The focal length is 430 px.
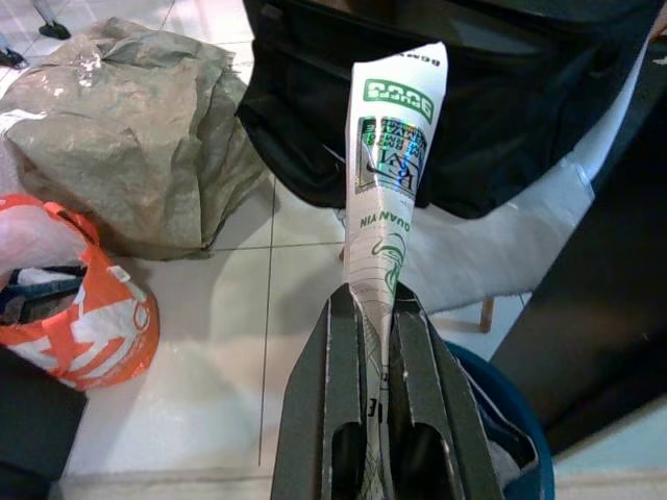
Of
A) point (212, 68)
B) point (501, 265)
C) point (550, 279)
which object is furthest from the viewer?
point (212, 68)

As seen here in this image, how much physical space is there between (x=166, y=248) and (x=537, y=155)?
828 mm

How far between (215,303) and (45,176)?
1.378 feet

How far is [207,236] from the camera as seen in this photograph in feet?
3.176

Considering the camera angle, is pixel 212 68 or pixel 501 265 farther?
pixel 212 68

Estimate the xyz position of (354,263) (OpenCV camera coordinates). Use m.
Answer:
(0.005, 0.004, 0.105)

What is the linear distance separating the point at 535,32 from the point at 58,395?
0.916 metres

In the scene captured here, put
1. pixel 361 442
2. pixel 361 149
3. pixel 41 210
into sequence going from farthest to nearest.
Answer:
pixel 41 210 > pixel 361 149 > pixel 361 442

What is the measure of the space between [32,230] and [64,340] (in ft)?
0.921

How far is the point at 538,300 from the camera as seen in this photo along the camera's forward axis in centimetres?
58.0

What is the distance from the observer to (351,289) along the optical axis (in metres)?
0.103

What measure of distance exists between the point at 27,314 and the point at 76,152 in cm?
32.4

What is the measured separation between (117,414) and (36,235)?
38.4 cm

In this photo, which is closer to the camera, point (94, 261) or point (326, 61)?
point (326, 61)

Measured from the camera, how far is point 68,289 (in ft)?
2.772

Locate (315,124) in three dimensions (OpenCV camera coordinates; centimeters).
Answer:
(-3.0, -18.3, 62.9)

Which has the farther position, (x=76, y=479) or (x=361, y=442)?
(x=76, y=479)

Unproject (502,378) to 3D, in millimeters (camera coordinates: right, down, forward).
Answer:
(216, 168, 548)

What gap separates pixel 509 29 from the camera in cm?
39.8

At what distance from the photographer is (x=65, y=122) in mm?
824

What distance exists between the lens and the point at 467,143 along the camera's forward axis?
497 mm

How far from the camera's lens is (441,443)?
0.065 m

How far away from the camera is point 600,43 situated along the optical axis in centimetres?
39.0
